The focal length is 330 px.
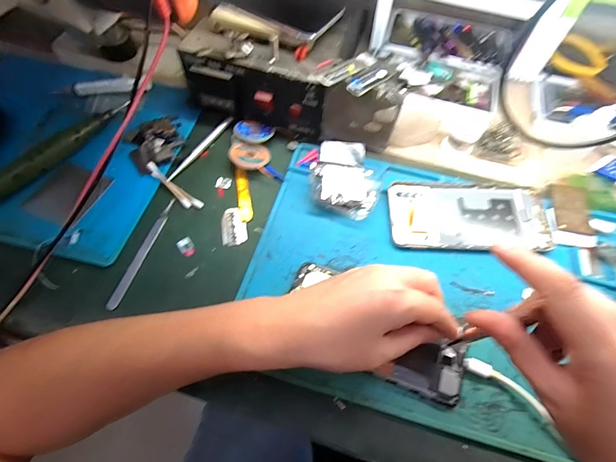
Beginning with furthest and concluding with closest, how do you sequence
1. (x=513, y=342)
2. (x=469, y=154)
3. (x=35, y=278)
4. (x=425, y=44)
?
(x=425, y=44) → (x=469, y=154) → (x=35, y=278) → (x=513, y=342)

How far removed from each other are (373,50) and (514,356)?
1.439 feet

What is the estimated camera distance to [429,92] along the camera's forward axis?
17.43 inches

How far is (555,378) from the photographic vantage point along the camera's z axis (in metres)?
0.18

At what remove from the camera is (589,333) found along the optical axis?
0.16 metres

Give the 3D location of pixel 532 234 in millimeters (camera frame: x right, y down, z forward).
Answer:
(231, 3, 334)

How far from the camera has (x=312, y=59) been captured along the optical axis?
0.34 m

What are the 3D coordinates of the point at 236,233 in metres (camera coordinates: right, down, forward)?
(-0.073, 0.002, 0.335)

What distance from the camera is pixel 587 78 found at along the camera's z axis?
16.76 inches

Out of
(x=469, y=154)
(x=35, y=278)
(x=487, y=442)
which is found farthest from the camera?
(x=469, y=154)

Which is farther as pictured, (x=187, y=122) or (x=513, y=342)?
(x=187, y=122)

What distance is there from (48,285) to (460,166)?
444 millimetres

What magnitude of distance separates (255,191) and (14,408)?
0.813 ft

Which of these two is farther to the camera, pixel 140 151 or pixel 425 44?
pixel 425 44

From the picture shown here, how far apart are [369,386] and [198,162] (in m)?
0.29

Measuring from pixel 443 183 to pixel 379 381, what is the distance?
21.6cm

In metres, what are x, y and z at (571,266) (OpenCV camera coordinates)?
(0.260, 0.035, 0.320)

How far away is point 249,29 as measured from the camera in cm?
33.1

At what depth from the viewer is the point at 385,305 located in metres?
0.21

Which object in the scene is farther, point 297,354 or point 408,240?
point 408,240

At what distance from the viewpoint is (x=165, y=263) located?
31.6cm

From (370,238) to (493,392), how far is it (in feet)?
0.54

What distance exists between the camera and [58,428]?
232mm
